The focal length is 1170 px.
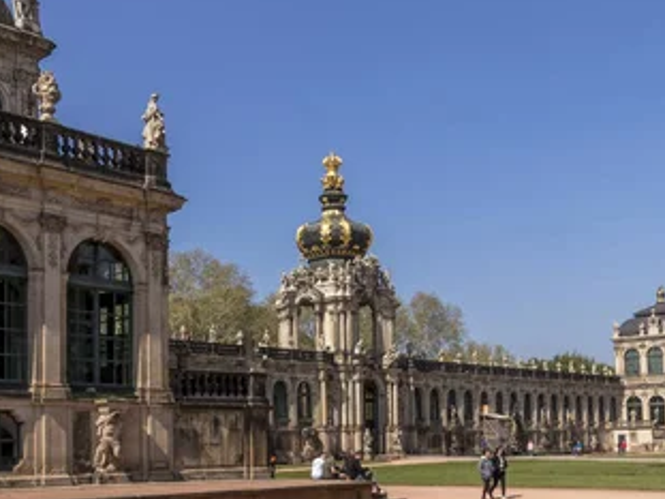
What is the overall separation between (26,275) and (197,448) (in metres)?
7.16

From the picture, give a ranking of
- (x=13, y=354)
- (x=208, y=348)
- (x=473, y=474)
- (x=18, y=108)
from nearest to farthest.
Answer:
1. (x=13, y=354)
2. (x=18, y=108)
3. (x=473, y=474)
4. (x=208, y=348)

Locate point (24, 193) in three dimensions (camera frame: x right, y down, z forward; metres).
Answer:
(-7.58, -1.37, 28.78)

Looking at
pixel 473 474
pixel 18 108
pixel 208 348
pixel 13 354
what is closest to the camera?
pixel 13 354

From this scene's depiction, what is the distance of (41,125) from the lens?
29.4 metres

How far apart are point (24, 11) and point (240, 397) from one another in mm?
13572

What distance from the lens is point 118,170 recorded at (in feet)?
103

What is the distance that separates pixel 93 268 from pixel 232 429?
6.27 meters

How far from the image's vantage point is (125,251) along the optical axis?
103ft

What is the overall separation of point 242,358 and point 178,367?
36.8 m

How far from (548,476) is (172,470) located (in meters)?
23.3

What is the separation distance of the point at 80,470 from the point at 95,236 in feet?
19.6

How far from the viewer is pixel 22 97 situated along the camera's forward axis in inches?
1396

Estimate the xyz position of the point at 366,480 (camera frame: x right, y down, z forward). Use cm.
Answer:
(94, 633, 3221)

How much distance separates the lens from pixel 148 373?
102 feet

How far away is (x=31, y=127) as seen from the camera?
29.3 meters

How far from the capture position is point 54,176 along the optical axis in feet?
95.8

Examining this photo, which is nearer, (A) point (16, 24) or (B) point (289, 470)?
(A) point (16, 24)

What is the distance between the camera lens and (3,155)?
2789 centimetres

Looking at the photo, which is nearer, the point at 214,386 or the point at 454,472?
the point at 214,386

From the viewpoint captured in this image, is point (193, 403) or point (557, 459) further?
point (557, 459)

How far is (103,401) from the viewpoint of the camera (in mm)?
29833

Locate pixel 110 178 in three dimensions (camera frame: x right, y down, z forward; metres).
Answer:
(-5.83, -1.85, 30.66)
